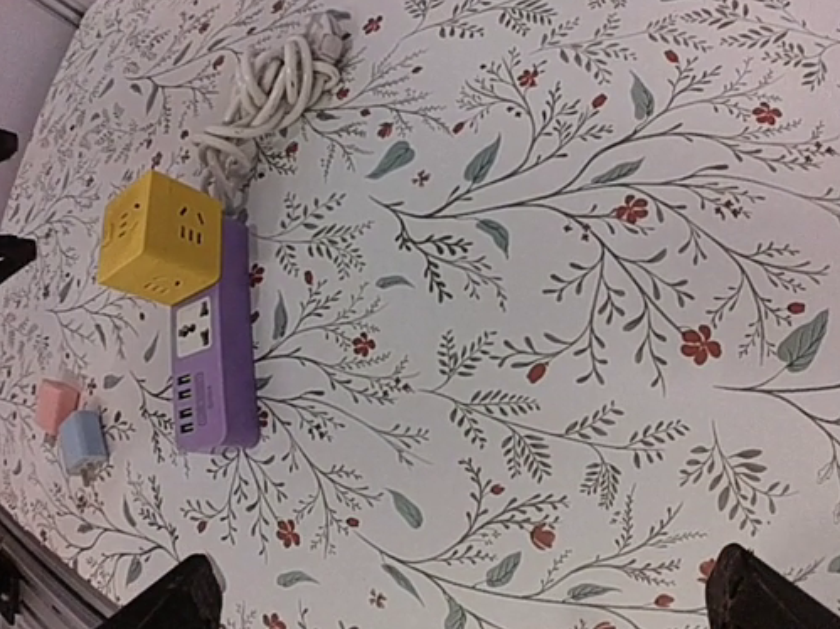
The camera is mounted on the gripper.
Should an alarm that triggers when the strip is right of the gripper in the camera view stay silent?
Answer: yes
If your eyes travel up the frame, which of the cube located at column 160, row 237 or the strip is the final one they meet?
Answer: the cube
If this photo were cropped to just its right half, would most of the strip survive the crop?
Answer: no
